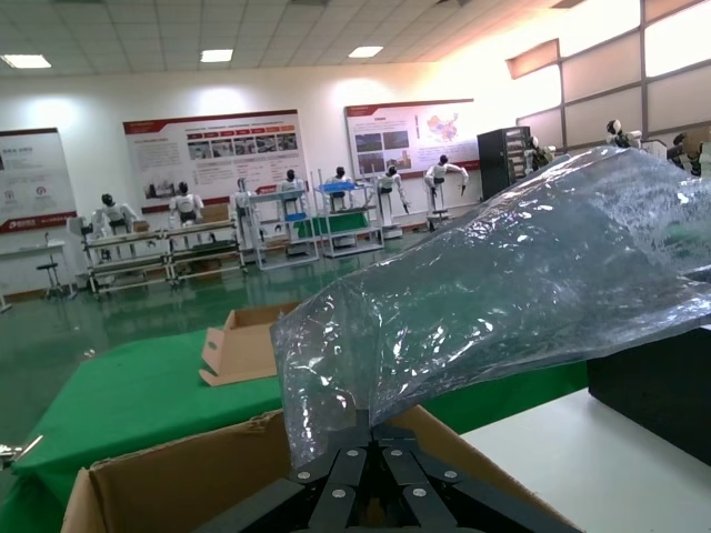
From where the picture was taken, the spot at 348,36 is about 7.3 metres away.
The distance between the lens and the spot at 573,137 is 8.2 metres.
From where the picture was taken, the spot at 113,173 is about 7.3 metres away.
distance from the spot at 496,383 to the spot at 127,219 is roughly 6.9 metres
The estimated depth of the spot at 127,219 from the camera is 6.6 metres.
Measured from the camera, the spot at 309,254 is 7.5 metres away.
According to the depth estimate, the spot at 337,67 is 8.6 metres from the camera.
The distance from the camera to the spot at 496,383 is 1.0 metres.
